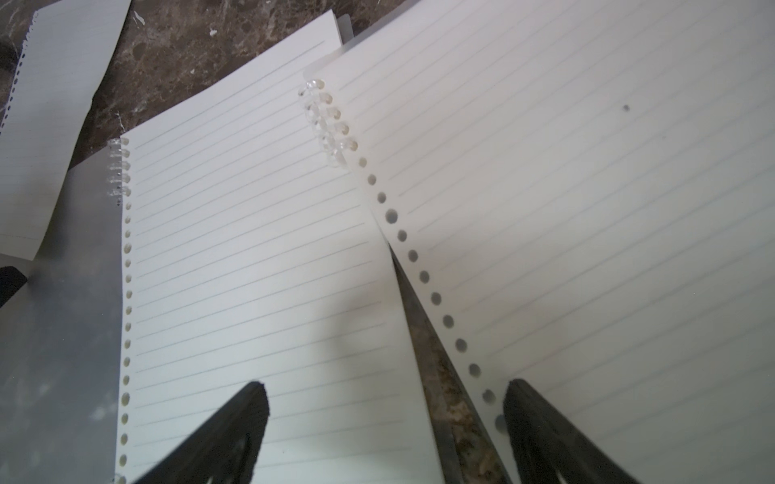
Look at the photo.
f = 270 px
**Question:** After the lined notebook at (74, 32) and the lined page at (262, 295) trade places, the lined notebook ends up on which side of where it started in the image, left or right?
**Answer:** right

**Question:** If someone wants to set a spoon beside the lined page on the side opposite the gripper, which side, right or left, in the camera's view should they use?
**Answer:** left

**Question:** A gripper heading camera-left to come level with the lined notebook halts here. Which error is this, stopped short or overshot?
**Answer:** stopped short

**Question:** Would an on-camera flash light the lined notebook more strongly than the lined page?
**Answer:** no

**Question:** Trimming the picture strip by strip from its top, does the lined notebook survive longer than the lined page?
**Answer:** no

